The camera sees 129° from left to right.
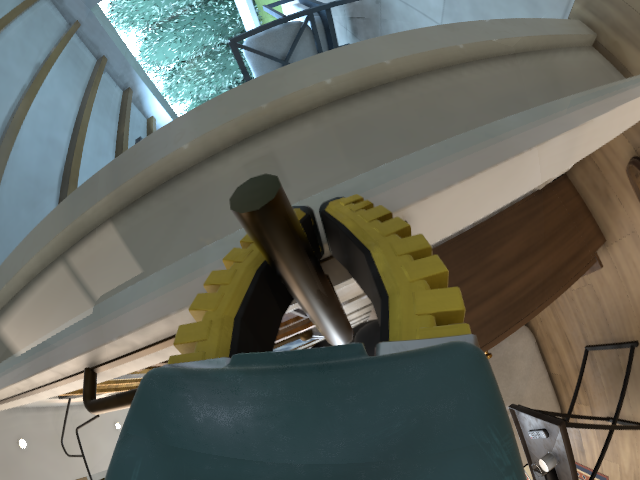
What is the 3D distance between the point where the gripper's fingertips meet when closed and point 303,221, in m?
0.02

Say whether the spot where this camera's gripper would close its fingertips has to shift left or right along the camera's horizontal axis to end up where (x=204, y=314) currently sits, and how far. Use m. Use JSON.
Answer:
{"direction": "left", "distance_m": 0.038}

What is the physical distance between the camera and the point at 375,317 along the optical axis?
1782 mm

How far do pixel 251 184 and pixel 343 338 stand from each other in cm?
9.7

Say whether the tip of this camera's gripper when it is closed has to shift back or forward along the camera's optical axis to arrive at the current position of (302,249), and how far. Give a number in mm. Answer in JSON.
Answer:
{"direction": "back", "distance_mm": 52}

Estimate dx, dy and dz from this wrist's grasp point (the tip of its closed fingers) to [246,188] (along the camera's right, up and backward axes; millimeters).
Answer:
(-22, 10, 62)

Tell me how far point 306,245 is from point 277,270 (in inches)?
0.51

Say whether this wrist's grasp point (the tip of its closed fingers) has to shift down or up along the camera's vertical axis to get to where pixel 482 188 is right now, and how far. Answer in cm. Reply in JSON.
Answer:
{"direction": "up", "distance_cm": 3.4}

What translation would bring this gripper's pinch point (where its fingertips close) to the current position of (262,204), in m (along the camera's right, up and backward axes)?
(-0.016, 0.004, 0.069)

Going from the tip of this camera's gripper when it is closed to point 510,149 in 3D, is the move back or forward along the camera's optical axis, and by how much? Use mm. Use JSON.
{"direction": "forward", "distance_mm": 42}

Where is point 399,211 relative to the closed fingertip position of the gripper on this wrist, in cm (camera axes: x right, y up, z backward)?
(5.0, 1.3, -3.6)

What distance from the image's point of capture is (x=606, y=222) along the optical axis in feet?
2.30

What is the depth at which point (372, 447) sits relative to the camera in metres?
0.03

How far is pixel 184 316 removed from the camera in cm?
17.9

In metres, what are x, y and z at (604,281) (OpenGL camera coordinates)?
(1.215, -0.177, -0.775)

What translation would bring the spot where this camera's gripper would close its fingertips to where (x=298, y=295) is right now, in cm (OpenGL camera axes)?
(-0.9, -2.6, 3.6)

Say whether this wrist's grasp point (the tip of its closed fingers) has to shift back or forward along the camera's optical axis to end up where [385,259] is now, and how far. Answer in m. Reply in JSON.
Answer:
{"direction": "back", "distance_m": 0.053}

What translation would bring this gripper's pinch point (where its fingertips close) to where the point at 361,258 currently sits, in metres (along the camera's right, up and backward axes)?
(0.014, -0.012, 0.040)

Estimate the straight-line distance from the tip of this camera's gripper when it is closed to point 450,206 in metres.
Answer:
0.11
